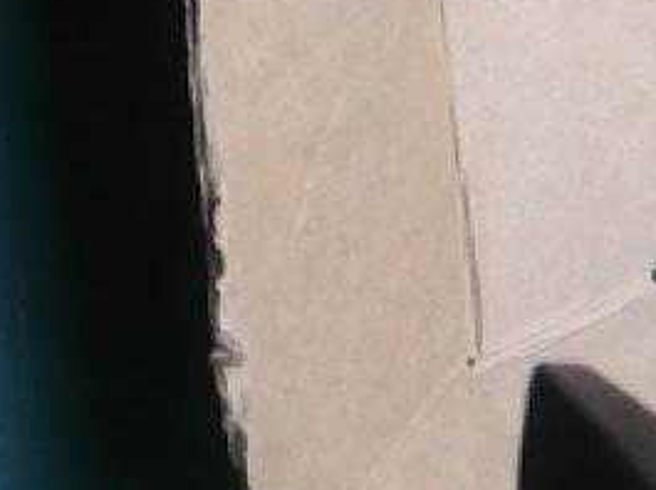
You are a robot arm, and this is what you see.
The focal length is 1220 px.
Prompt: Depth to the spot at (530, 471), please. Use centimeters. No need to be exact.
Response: roughly 12 centimeters

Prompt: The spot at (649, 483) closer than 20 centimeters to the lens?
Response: yes

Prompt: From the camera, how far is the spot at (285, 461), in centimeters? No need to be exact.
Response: roughly 18 centimeters

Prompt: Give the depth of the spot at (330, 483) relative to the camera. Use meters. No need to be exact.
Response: roughly 0.20 meters

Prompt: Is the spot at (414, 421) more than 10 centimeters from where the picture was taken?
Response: yes

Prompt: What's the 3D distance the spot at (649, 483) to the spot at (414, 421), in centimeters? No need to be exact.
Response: roughly 14 centimeters

